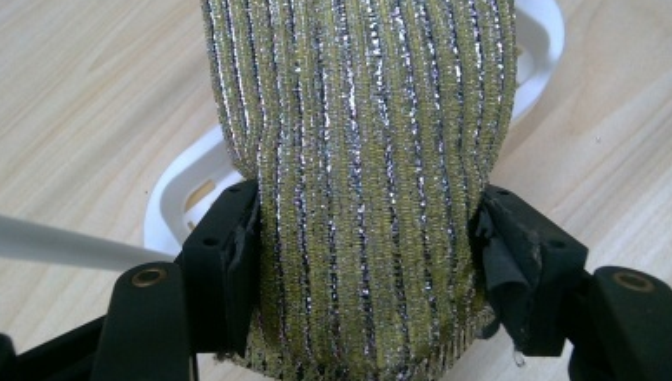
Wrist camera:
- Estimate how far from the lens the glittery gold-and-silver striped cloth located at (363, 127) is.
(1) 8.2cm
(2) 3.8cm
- 1
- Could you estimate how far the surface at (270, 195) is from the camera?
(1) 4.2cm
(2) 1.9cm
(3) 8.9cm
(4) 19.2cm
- 3
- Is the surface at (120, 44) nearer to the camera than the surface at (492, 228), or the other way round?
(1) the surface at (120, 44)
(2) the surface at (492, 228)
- 2
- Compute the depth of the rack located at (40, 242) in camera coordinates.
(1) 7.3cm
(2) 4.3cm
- 1
